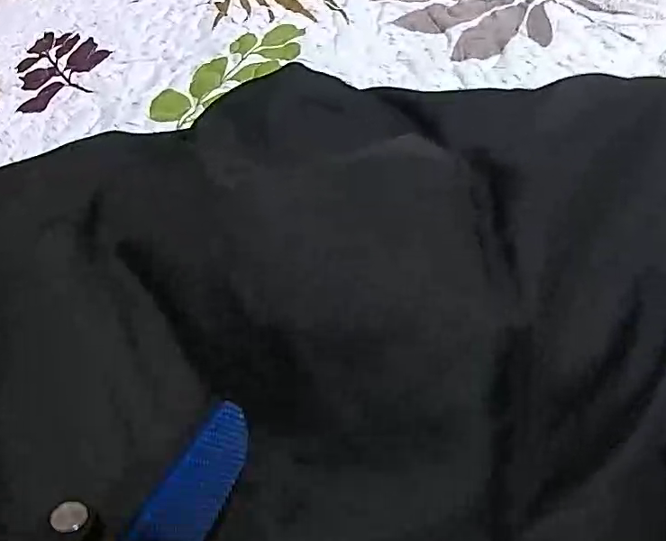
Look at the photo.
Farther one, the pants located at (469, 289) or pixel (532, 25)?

pixel (532, 25)

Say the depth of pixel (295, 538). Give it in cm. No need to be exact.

Maybe 12 centimeters.

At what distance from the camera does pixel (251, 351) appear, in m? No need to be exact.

0.14 meters.

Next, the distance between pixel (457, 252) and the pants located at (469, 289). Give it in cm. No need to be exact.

approx 1 centimeter

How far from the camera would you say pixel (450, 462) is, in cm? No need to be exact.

That's 12 centimeters.

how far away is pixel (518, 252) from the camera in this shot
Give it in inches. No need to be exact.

Maybe 6 inches.

